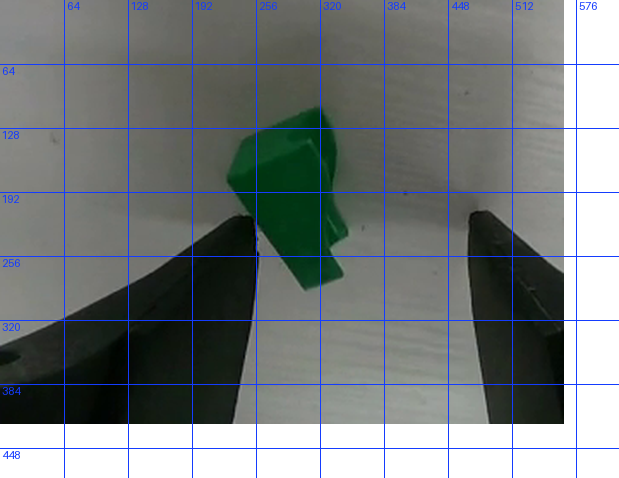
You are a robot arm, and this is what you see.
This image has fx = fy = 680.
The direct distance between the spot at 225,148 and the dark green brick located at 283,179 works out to 22 mm.
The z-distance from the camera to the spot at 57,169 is 159 mm.
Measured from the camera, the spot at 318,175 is 132 mm away.
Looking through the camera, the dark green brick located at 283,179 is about 133 mm away.
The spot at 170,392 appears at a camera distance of 95 mm.
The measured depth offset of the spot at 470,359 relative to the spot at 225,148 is 26 mm.
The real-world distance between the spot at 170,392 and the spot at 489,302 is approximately 52 mm.
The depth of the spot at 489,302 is 112 mm.
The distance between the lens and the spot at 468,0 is 122 mm.
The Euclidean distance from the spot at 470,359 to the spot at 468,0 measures 96 mm.
